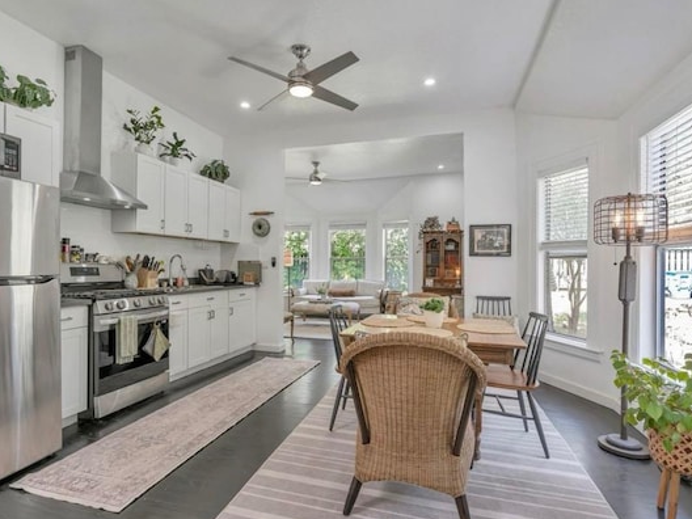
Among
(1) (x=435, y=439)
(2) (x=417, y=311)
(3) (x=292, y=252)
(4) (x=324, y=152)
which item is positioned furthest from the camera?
(3) (x=292, y=252)

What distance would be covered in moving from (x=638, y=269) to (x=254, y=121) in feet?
14.3

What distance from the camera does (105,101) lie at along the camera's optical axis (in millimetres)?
3621

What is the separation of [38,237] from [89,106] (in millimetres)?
1752

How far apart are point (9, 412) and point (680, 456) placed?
11.1 ft

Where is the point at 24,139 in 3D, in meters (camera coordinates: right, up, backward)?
(-2.25, 0.84, -2.56)

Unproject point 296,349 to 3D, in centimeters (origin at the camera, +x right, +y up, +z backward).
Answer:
(-73, -131, -546)

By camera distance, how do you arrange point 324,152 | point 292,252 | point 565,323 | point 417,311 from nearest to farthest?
1. point 417,311
2. point 565,323
3. point 324,152
4. point 292,252

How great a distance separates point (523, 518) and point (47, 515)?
2.29 metres

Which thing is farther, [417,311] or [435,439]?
[417,311]

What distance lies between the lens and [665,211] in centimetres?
253

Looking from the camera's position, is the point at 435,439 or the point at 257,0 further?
the point at 257,0

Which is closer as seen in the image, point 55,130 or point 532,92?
point 55,130

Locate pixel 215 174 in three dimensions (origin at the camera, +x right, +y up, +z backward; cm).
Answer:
(-174, 112, -497)

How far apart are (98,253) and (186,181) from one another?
1280 millimetres

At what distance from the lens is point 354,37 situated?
3.07m

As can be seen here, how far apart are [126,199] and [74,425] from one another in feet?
6.20

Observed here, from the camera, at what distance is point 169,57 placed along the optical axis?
132 inches

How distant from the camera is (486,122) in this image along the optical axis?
4552 mm

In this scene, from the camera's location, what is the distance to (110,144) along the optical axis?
369 centimetres

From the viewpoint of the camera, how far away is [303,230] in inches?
375

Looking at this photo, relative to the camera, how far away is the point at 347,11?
9.00 ft

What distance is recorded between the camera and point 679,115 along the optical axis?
8.63ft
